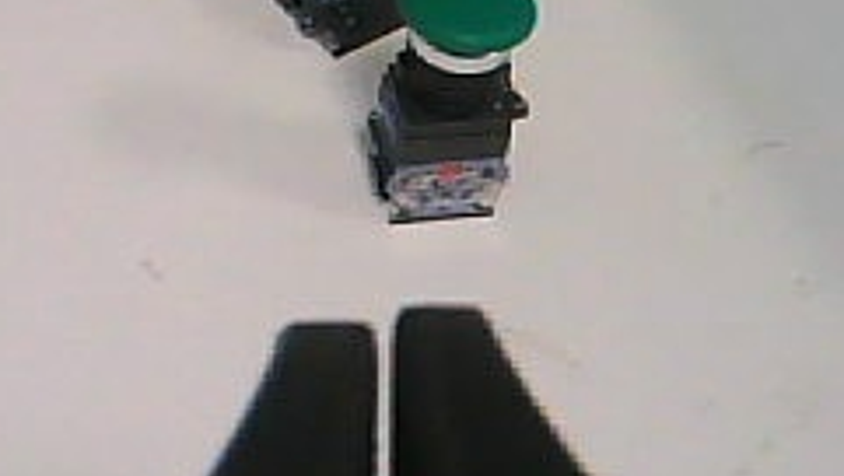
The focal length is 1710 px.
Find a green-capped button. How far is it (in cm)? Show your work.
Pixel: (464, 1)
Opposite edges: (400, 7), (534, 7)
Apparent span = 534 - 400 = 134 px
Physical span ≈ 3.6 cm
Distance = focal length · physical span / apparent span = 1710 · 3.6 / 134 = 45.9 cm
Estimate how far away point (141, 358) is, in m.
0.447
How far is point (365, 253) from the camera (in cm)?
48.2
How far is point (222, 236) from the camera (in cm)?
48.0
